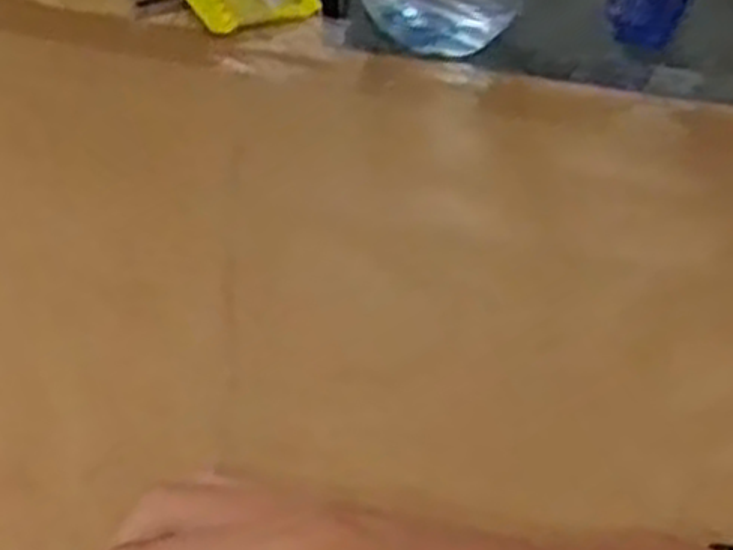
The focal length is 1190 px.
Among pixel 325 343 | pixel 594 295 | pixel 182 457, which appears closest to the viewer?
pixel 182 457

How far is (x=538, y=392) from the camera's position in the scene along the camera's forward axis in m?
0.388

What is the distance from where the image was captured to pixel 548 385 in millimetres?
391

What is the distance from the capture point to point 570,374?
396mm

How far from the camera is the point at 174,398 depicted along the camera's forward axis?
35.0 cm

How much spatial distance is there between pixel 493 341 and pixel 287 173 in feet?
0.307

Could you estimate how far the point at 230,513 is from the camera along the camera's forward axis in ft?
0.965

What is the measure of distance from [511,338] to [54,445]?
0.502ft

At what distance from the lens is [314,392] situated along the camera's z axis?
0.368m

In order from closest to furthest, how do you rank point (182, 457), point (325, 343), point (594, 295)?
point (182, 457)
point (325, 343)
point (594, 295)

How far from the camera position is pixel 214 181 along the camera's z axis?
1.360 feet

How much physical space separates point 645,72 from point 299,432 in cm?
25.9

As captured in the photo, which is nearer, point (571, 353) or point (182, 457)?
point (182, 457)

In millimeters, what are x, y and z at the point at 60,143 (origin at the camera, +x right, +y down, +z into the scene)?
(-106, -46, 403)

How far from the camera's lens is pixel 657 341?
0.415m

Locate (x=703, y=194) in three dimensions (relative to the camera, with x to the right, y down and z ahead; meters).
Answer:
(0.119, -0.029, 0.467)

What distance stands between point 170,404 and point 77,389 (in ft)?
0.092

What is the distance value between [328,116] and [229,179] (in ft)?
0.192

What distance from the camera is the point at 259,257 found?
39.9 cm

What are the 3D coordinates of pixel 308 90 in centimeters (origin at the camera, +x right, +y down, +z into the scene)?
(-2.3, -7.2, 46.7)

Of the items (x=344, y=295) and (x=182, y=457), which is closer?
(x=182, y=457)

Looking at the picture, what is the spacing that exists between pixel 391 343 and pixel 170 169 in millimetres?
99
